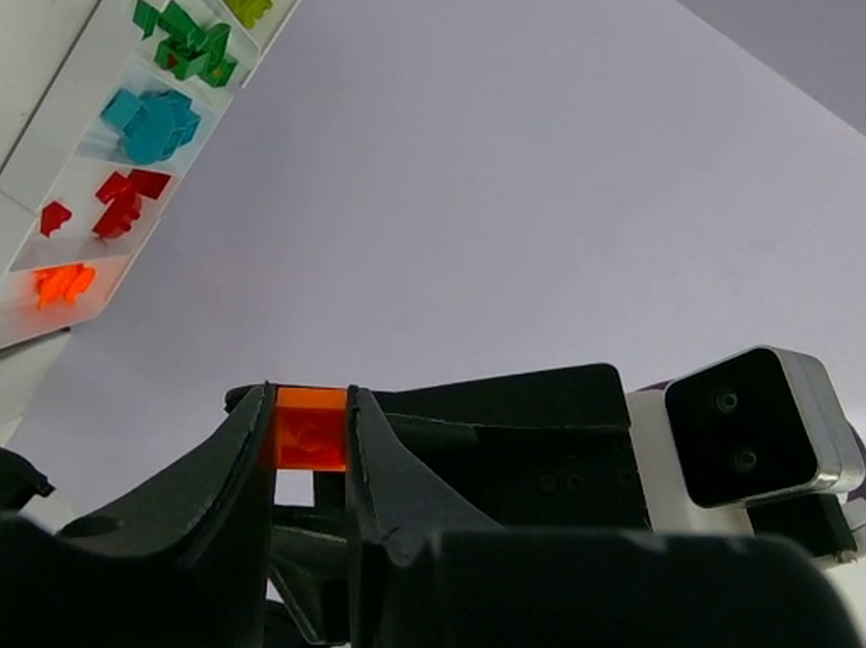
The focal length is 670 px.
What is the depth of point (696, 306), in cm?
75.5
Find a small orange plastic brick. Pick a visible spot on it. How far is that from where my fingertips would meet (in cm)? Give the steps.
Where the fingertips would meet: pixel (309, 389), depth ≈ 14.9 cm
Small orange plastic brick: pixel (310, 415), depth ≈ 13.1 cm
Forward = object depth - fingertip depth = 13.1 - 14.9 = -1.8 cm
Right of the fingertips ≈ 0.1 cm
Down from the fingertips ≈ 0.3 cm
Distance = √(forward² + right² + down²) = √((-1.8)² + 0.1² + 0.3²) = 1.8 cm
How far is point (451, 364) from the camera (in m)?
0.792
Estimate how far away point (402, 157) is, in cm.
76.0
